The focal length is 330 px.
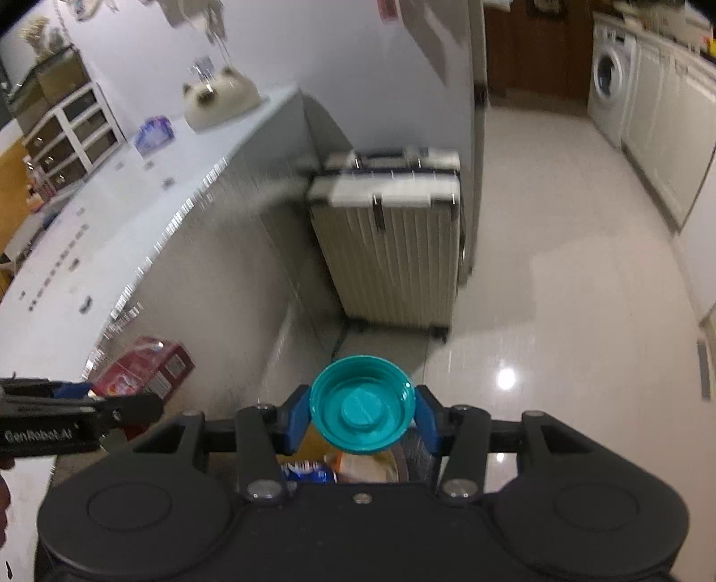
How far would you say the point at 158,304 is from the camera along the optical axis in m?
0.36

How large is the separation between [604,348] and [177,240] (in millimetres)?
1170

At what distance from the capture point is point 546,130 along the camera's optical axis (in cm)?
172.1

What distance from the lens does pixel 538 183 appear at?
1401mm

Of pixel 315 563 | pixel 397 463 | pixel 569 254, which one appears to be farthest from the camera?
pixel 569 254

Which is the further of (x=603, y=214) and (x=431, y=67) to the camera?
(x=603, y=214)

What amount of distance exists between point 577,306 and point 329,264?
2.795ft

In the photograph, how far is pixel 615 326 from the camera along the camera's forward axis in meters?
0.92

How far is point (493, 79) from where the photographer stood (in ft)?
6.74

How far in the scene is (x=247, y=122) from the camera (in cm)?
54.2

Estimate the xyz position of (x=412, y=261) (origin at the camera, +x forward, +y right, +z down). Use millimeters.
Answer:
(774, 109, -119)

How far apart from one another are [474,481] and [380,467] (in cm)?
53.5

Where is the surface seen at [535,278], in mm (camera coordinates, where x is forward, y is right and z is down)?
(1091, 611, -120)

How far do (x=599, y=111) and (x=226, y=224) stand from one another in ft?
8.21

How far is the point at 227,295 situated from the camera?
0.50m

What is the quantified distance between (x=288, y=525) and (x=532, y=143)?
2.16m

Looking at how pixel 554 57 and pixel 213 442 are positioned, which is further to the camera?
pixel 554 57

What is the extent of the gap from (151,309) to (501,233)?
48.97 inches

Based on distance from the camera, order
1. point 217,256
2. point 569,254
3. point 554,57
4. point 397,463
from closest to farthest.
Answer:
point 397,463 < point 217,256 < point 569,254 < point 554,57

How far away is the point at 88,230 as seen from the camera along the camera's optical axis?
0.46 m

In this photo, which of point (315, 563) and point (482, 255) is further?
point (482, 255)

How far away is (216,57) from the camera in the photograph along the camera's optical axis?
0.60 meters

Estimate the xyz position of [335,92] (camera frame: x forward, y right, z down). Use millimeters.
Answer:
(664, -73, -519)
